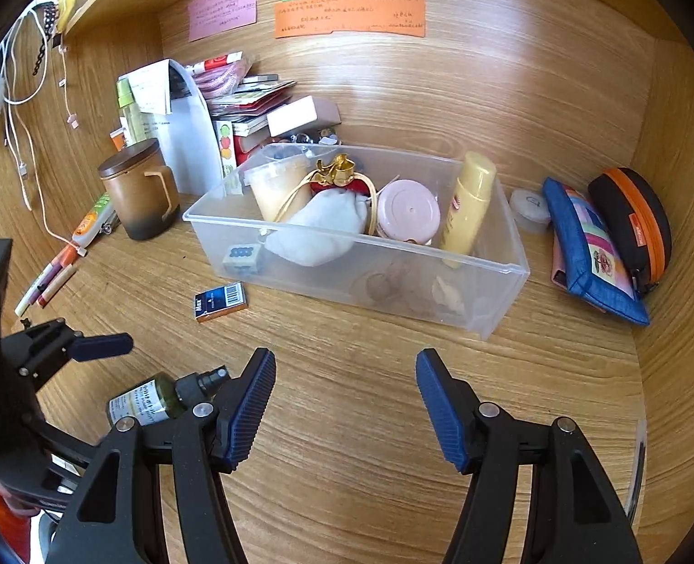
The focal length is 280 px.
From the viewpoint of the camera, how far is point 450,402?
3.10 inches

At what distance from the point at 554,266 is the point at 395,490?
26.7cm

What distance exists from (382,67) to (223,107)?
20.5 cm

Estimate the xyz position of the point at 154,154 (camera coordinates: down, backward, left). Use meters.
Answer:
(-0.151, -0.248, 0.225)

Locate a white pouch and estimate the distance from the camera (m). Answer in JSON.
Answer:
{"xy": [321, 231], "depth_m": 0.172}

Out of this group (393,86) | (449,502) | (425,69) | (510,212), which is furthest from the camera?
(393,86)

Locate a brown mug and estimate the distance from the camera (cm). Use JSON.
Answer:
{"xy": [139, 192], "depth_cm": 25.0}

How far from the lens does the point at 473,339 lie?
203 mm

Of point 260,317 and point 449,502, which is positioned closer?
point 449,502

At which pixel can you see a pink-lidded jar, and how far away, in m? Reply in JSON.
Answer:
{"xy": [408, 210], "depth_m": 0.235}

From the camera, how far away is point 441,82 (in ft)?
0.889

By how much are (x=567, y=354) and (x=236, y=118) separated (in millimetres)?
451

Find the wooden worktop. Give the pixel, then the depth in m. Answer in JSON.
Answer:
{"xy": [349, 415], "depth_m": 0.165}

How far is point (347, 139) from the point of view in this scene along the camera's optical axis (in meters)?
0.371

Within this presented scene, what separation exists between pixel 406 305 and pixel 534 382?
0.399 ft

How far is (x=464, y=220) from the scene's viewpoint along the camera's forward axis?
20.9cm

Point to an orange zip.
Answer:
(631, 219)

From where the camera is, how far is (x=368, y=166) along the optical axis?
287mm

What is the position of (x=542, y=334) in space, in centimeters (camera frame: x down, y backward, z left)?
(4.5, -20.2, -17.2)

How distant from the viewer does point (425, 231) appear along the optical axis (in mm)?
236

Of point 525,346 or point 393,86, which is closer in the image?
point 525,346

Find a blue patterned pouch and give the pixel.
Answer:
(590, 251)

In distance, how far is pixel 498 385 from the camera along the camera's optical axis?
0.175m
